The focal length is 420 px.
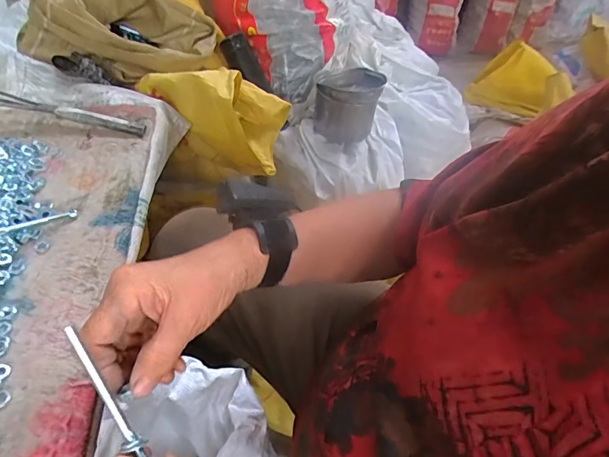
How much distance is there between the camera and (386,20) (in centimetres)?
134.6

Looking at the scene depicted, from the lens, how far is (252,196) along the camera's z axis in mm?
377

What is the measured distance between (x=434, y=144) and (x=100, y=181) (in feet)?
2.898

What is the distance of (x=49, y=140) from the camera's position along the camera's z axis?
0.561 meters

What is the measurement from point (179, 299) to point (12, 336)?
0.180 metres

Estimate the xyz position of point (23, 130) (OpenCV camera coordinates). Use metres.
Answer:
(-0.377, -0.132, 0.568)

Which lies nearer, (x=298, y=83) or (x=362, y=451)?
(x=362, y=451)

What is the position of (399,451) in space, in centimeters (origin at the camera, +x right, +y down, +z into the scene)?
(5.5, 12.8, 24.4)

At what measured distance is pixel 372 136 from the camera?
36.60 inches

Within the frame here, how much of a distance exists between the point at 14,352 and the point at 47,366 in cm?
3.5

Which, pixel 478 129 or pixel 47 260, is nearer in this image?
pixel 47 260

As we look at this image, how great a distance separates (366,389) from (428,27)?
2.445 metres

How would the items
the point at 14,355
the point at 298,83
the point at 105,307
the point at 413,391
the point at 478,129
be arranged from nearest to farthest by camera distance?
the point at 413,391
the point at 105,307
the point at 14,355
the point at 298,83
the point at 478,129

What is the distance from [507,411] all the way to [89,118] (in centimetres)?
58.8

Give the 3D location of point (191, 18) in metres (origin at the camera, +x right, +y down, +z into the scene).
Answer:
(-0.218, -0.407, 0.805)

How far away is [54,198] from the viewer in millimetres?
486

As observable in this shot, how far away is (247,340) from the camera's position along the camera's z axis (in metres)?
0.490

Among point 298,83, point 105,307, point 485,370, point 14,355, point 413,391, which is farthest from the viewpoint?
point 298,83

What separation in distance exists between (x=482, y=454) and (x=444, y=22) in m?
2.622

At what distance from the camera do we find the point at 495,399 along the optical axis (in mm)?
209

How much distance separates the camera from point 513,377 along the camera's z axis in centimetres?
20.7

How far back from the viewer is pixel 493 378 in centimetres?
21.2

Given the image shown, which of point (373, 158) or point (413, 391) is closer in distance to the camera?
point (413, 391)
